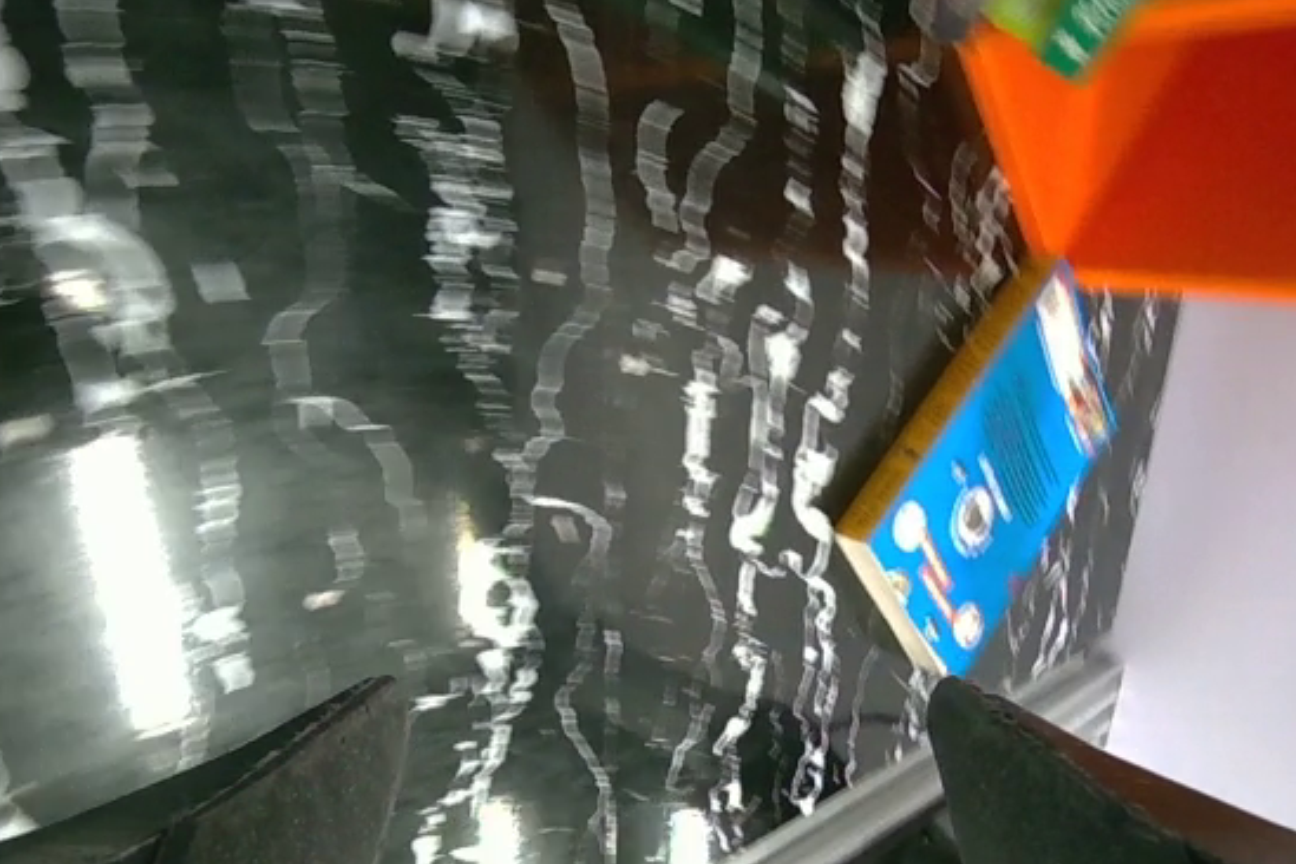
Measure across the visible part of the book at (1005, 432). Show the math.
True size ≈ 21.1 cm
Endpoints: (887, 620), (1085, 307)
Size in the image = √((1085 - 887)² + (620 - 307)²) = 370 px
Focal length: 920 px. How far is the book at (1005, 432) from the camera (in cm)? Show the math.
Distance = focal length · true size / size in the image = 920 · 21.1 / 370 = 52.5 cm
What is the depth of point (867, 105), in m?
0.380
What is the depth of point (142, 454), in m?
0.238
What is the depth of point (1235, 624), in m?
0.704
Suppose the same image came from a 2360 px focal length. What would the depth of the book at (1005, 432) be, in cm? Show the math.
Distance = focal length · true size / size in the image = 2360 · 21.1 / 370 = 134.6 cm
